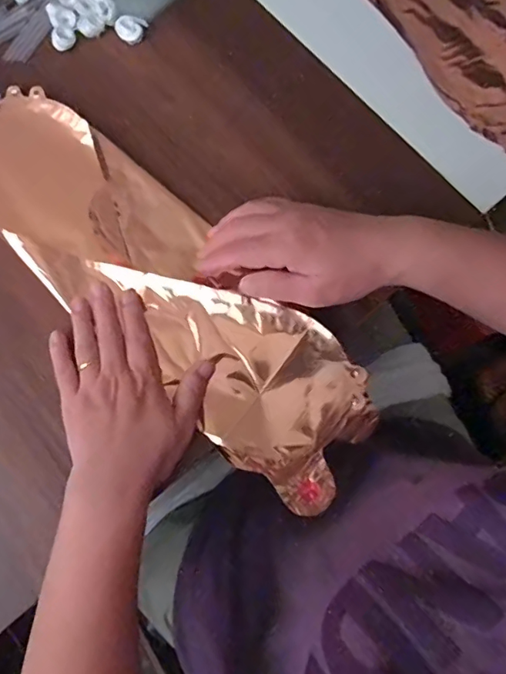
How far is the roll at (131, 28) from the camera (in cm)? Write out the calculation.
Edges: (114, 22), (144, 36)
Physical span ≈ 3.1 cm
Apparent span = √((144 − 114)² + (36 − 22)²) = 33 px
Focal length ≈ 490 px
Distance from the camera = focal length × physical span / apparent span = 490 × 3.1 / 33 = 46.0 cm
